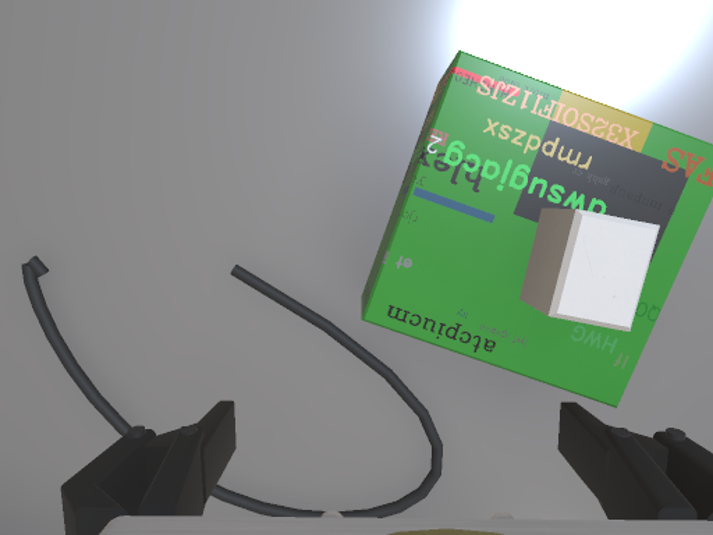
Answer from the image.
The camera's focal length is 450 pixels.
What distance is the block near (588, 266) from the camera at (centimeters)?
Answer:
Measured from the camera, the block near (588, 266) is 11 centimeters away.
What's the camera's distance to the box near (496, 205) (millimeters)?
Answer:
The depth of the box near (496, 205) is 135 millimeters.
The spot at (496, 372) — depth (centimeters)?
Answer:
Measured from the camera, the spot at (496, 372) is 18 centimeters away.
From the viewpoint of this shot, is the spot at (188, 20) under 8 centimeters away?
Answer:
Nope.
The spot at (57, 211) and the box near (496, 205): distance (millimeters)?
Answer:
Measured point to point, the spot at (57, 211) and the box near (496, 205) are 161 millimeters apart.
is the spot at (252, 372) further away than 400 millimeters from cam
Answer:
Nope.
